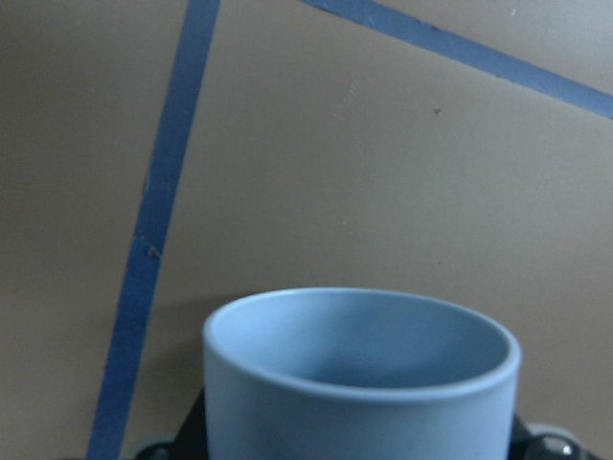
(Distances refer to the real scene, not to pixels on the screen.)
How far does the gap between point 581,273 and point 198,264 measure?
163 mm

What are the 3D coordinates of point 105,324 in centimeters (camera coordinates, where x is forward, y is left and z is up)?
(14.1, 6.4, -2.9)

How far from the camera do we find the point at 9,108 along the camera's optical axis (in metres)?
0.131

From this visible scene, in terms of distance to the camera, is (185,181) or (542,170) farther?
(542,170)

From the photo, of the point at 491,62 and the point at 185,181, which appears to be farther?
the point at 491,62

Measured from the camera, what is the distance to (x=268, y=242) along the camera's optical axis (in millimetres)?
154

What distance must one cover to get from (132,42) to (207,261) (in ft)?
0.241

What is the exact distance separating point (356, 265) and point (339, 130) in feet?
0.163

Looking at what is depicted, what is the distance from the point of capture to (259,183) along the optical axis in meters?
0.153

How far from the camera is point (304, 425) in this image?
96 millimetres

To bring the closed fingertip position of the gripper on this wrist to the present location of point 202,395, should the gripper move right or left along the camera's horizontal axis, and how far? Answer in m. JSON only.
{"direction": "left", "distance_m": 0.045}

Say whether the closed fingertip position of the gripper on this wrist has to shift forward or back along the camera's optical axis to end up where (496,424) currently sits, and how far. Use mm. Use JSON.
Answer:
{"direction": "back", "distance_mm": 46}

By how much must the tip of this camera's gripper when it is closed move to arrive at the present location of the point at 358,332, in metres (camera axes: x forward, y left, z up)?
(-0.002, -0.006, 0.022)

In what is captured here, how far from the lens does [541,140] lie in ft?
0.608

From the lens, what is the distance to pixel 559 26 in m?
0.186

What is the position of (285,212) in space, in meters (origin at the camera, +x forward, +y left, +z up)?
(0.156, 0.008, 0.007)

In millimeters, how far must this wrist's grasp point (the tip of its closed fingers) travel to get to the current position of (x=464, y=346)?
49

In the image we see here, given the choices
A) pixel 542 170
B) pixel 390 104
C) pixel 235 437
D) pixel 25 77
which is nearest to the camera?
pixel 235 437

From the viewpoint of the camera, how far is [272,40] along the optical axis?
0.500ft

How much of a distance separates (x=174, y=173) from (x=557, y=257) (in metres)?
0.159

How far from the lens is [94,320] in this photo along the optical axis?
0.140m

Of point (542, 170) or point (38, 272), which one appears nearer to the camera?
point (38, 272)

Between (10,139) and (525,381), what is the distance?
20.9 centimetres

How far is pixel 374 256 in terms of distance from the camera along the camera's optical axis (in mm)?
166

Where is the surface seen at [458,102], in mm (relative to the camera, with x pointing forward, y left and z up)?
(174, -59, 51)

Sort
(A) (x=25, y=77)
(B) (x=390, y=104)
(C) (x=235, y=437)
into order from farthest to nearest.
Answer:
(B) (x=390, y=104) → (A) (x=25, y=77) → (C) (x=235, y=437)
